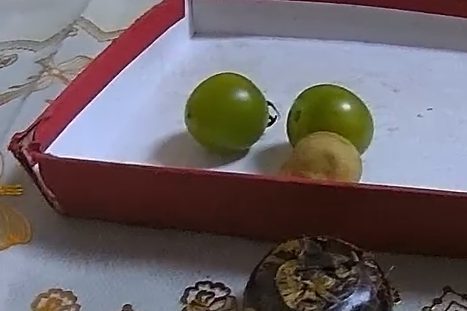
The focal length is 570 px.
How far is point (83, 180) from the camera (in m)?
0.192
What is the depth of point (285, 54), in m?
0.325
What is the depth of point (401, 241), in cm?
18.9
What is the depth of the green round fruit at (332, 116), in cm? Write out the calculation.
True size ~ 3.4 cm
Endpoints: (288, 112), (372, 121)
Size in pixels = sqrt((372 - 288)**2 + (121 - 112)**2) = 84 px
Depth = focal length * true size / size in pixels = 570 * 3.4 / 84 = 23.1 cm
